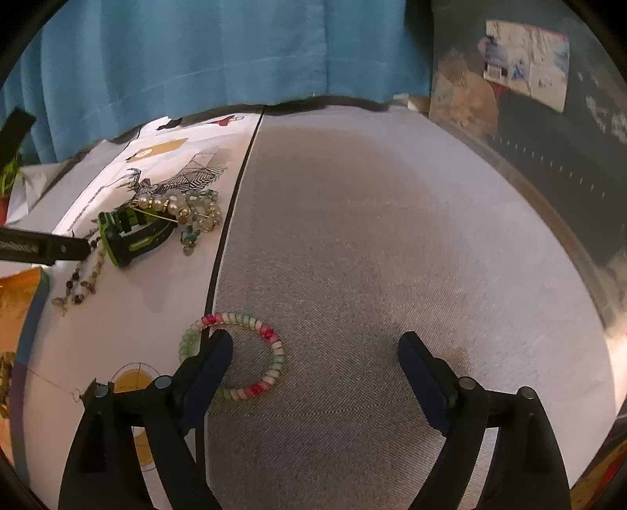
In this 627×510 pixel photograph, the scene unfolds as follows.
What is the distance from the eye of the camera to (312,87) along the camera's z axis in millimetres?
354

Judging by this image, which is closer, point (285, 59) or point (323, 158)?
point (323, 158)

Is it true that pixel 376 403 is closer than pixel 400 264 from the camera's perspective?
Yes

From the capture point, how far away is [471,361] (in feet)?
0.362

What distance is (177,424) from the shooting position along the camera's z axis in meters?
0.052

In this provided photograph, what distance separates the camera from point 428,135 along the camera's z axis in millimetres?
333

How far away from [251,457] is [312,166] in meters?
0.255

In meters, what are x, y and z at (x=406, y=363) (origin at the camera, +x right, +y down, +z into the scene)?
(0.042, 0.045, 0.099)

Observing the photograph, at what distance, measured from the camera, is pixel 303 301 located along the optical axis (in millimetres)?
138

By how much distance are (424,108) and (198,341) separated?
0.633 meters

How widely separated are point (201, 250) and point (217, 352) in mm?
96

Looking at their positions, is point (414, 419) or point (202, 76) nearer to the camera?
point (414, 419)

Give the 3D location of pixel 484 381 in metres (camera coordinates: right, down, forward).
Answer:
(0.097, 0.066, 0.101)

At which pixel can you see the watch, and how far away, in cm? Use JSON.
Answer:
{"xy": [131, 235], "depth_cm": 14.0}

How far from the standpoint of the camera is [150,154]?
0.310 meters

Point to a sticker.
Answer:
(525, 63)

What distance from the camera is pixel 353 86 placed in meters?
0.391

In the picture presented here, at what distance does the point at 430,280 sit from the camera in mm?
148

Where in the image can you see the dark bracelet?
(80, 283)

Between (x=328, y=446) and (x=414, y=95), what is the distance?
25.32 inches
